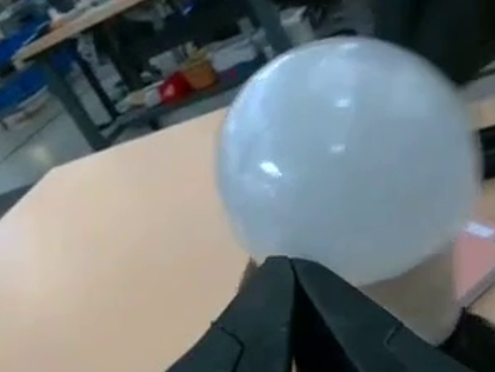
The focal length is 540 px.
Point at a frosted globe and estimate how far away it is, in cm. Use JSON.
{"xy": [347, 162], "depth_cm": 11.2}
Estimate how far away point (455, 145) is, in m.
0.12
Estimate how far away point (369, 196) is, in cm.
11.1
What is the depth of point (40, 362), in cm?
62.3
